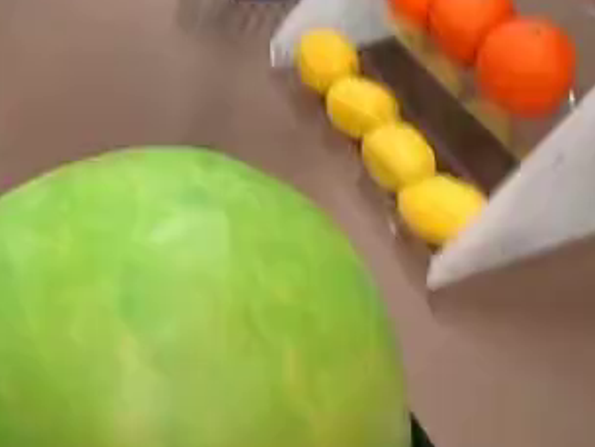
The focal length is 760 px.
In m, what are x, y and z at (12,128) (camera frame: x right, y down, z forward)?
(-0.304, -0.100, 0.777)

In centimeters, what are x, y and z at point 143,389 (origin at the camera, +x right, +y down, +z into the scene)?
(-1.9, 2.0, 9.2)

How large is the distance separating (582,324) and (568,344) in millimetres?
23

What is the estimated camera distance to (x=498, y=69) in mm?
620

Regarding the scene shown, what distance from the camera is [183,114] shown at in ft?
2.602

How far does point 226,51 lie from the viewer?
878 millimetres

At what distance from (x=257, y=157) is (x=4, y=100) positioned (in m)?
0.305

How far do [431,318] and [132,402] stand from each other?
540 mm

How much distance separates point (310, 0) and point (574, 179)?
35.6 cm

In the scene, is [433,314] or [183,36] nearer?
[433,314]

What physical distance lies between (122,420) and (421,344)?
525mm

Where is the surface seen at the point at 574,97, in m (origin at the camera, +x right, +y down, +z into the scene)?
(0.219, -0.102, 0.622)

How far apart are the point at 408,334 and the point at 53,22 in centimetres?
61.4

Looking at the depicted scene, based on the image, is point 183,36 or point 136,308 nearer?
point 136,308

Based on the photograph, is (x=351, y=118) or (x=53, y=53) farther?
(x=53, y=53)

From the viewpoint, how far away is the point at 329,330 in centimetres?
10.6

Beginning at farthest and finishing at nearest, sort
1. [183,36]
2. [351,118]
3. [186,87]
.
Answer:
[183,36] → [186,87] → [351,118]

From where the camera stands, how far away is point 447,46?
66.8 cm

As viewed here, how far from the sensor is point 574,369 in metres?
0.587

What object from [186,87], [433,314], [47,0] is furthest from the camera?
[47,0]

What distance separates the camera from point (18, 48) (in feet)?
2.914

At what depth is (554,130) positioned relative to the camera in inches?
22.60

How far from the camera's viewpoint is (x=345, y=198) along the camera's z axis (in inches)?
27.85
